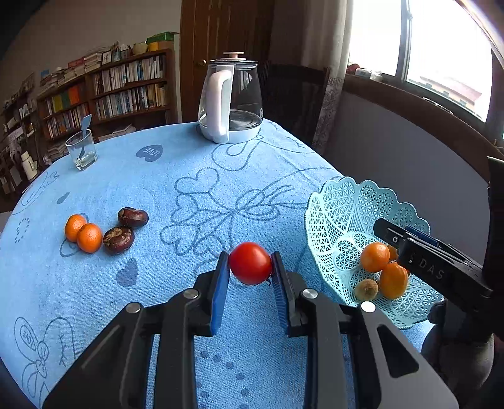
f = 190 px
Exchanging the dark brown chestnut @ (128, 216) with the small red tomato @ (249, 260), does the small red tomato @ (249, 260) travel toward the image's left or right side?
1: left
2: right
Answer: 1: left
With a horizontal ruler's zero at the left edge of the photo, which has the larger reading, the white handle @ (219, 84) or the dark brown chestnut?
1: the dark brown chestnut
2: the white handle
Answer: 2: the white handle
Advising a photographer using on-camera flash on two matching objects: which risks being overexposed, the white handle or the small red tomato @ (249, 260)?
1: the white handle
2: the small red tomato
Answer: 2: the small red tomato
